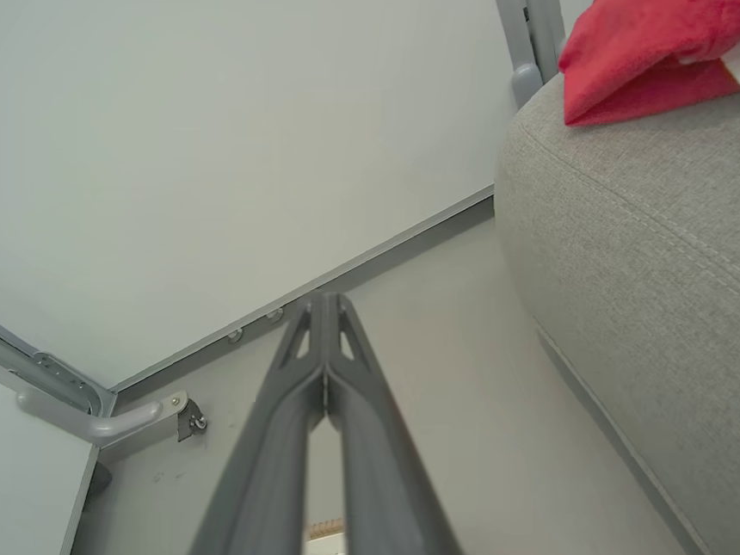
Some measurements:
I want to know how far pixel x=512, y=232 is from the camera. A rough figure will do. 16 in
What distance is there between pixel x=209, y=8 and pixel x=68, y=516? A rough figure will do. 32 in
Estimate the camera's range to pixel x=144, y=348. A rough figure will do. 31 in
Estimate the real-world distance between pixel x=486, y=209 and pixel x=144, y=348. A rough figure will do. 28 in
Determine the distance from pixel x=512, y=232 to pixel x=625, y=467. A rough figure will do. 11 in
